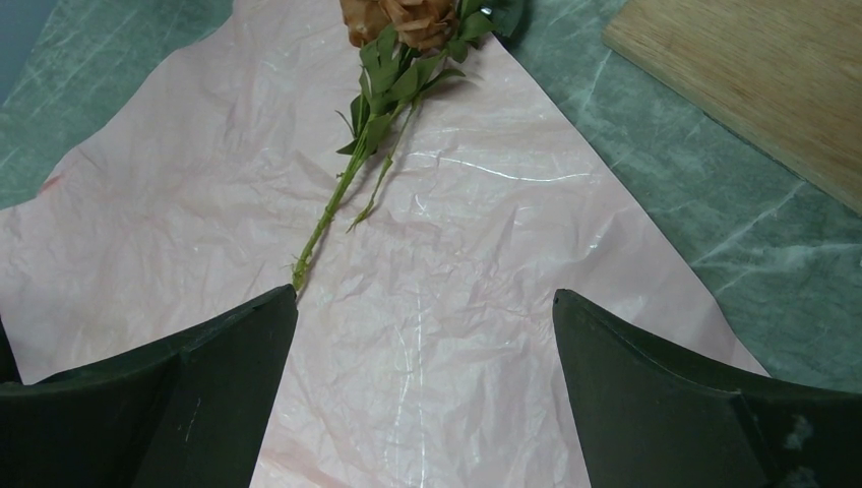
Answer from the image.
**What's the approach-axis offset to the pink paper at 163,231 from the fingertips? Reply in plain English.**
Along where the gripper points, the separation between its tips and the pink paper at 163,231 is 18.9 cm.

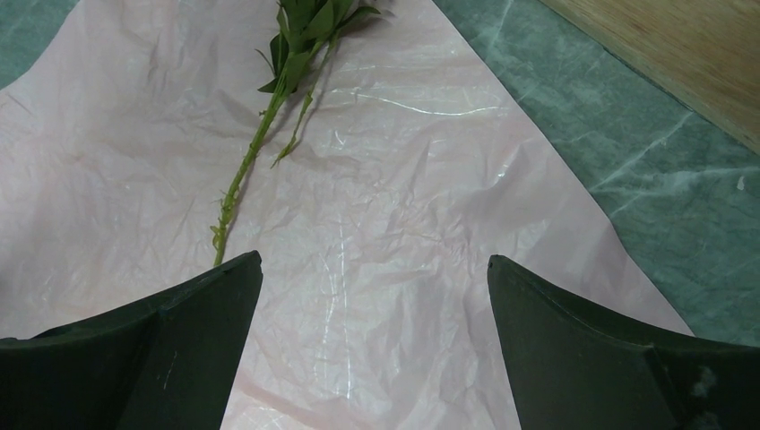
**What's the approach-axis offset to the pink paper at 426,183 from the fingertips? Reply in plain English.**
Along where the gripper points, the separation between its tips and the pink paper at 426,183 is 11.5 cm.

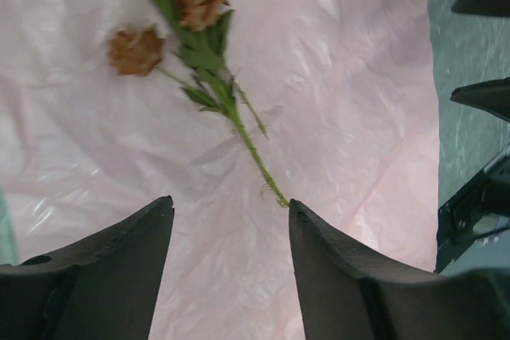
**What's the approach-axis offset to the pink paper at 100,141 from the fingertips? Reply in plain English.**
Along where the gripper points, the separation between its tips and the pink paper at 100,141 is 12.0 cm.

